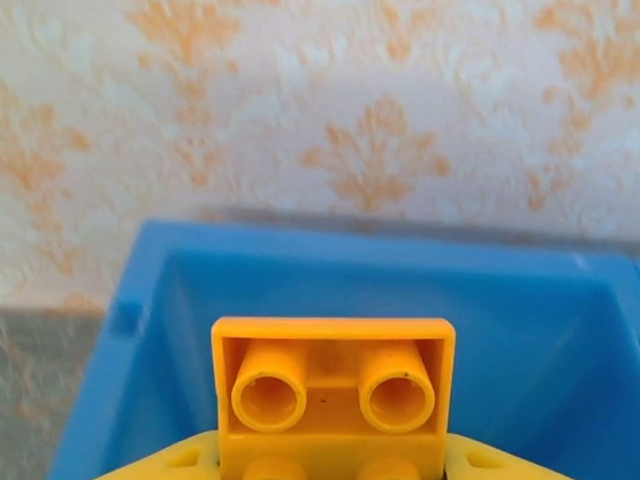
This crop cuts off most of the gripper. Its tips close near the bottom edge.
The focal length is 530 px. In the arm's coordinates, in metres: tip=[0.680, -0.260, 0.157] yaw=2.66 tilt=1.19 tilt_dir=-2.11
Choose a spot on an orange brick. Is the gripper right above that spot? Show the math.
Orange brick: pixel (334, 410)
Where the gripper would land: (333, 465)
Offset right in the image ≈ -0.004 m
Offset up in the image ≈ -0.003 m
Image right, in the arm's axes = (cos(yaw), sin(yaw)) = (cos(2.66), sin(2.66)) = (-0.886, 0.463)
Image up, in the arm's axes = (-sin(yaw), cos(yaw)) = (-0.463, -0.886)
Move = offset right × image right + offset up × image up = -0.004 × (-0.886, 0.463) + (-0.003) × (-0.463, -0.886) = (0.005, 0.001) m
Target = tip + move = (0.680, -0.260) + (0.005, 0.001) = (0.685, -0.259) m
Length of the move = √(0.005² + 0.001²) = 0.005 m
Lined up (within 0.02 m)? 0.005 < 0.02, so yes
